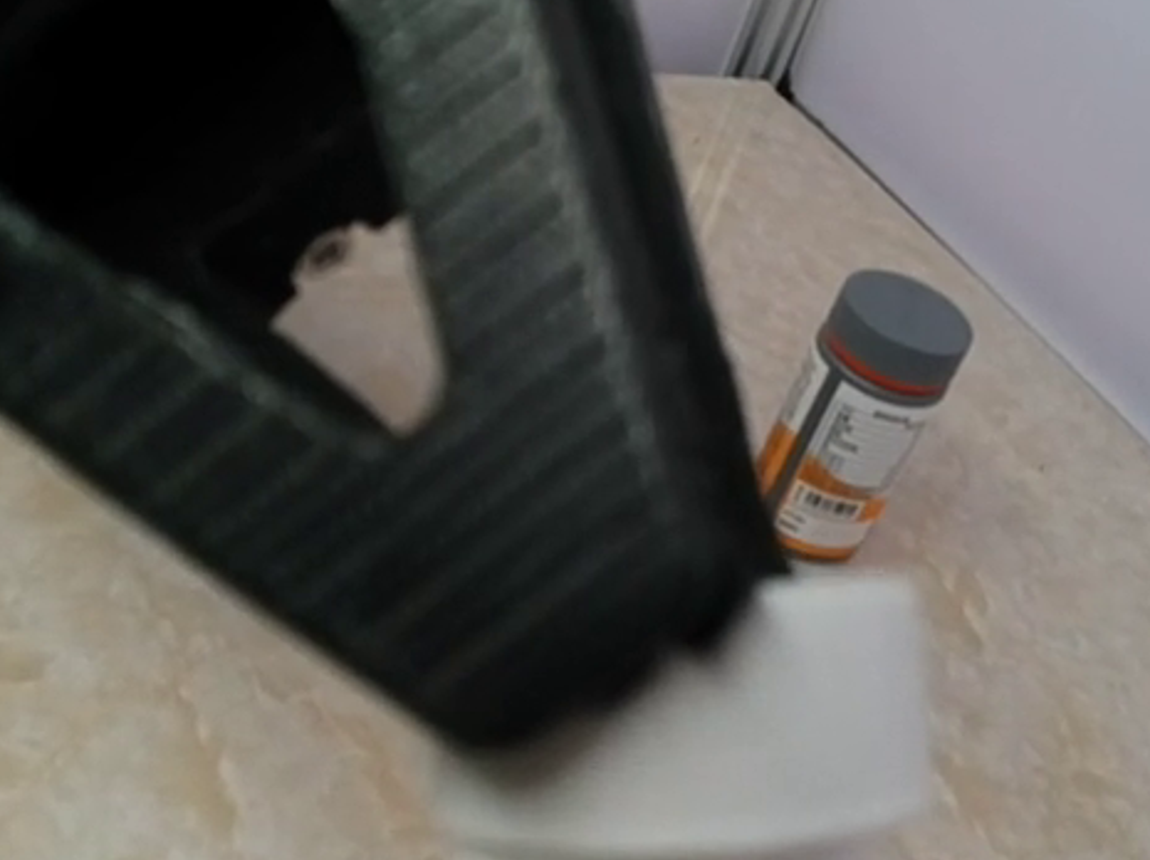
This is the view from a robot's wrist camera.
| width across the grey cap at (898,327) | 2 inches |
